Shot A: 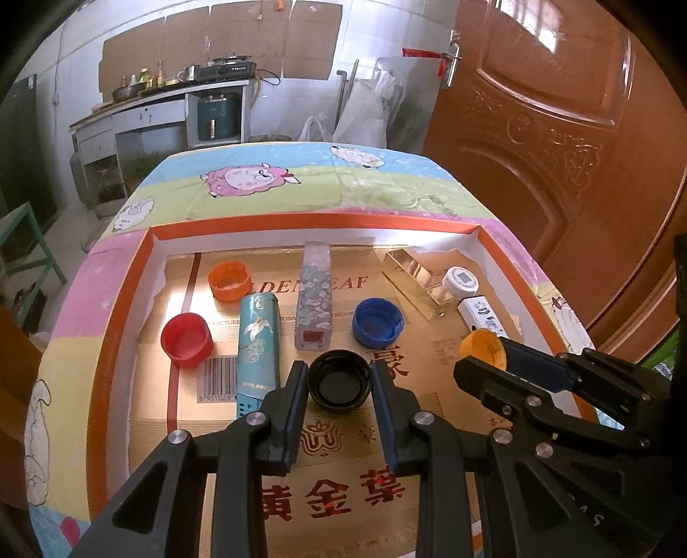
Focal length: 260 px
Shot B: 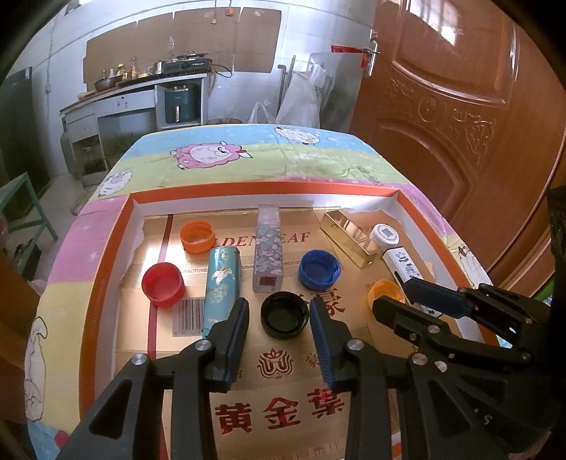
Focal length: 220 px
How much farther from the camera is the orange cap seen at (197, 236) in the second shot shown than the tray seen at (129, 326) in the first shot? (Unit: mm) 49mm
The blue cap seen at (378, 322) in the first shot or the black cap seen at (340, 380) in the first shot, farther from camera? The blue cap
